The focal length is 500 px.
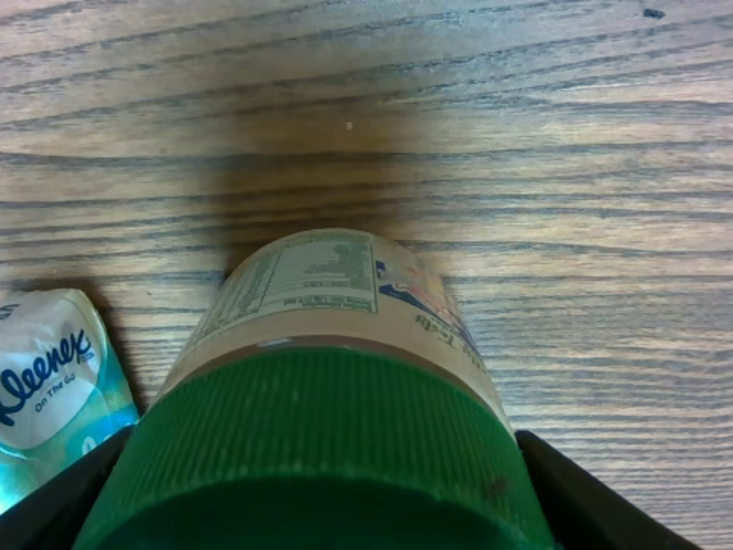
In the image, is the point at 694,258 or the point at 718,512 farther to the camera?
the point at 718,512

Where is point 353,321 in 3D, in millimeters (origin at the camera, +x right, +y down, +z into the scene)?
(-2, 8, 80)

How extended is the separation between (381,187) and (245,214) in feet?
0.12

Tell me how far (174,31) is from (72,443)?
0.323ft

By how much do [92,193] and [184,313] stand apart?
0.127 ft

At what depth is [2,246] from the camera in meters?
0.12

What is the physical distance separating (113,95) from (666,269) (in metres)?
0.14

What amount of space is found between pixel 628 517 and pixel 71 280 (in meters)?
0.13

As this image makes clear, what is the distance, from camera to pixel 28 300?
12.0 cm

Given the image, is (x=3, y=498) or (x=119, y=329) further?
(x=119, y=329)

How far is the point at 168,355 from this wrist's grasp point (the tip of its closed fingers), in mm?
68

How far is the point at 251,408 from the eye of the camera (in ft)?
0.21

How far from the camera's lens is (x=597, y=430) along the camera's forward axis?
0.499 feet

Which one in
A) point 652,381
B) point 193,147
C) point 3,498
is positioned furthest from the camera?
point 652,381

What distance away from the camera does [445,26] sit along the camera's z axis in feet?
0.36

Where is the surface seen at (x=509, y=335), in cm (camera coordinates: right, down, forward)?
(3.9, 1.7, 13.9)

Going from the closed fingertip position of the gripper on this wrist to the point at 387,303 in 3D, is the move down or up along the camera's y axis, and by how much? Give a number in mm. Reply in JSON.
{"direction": "up", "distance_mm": 29}

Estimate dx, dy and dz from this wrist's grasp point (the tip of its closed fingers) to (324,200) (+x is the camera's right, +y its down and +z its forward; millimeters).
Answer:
(-5, -53, 29)

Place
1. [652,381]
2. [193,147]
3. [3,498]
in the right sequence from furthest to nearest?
1. [652,381]
2. [193,147]
3. [3,498]

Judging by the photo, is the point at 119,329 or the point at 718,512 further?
the point at 718,512

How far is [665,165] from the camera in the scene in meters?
0.12

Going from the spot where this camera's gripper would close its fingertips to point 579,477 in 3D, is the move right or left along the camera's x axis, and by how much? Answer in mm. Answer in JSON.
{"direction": "right", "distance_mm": 37}

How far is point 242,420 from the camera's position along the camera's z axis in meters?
0.06

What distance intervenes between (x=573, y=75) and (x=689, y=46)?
26 mm

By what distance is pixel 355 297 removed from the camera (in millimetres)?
88

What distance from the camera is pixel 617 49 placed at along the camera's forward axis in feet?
0.37

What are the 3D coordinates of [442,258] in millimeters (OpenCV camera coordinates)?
(19, -4, 130)
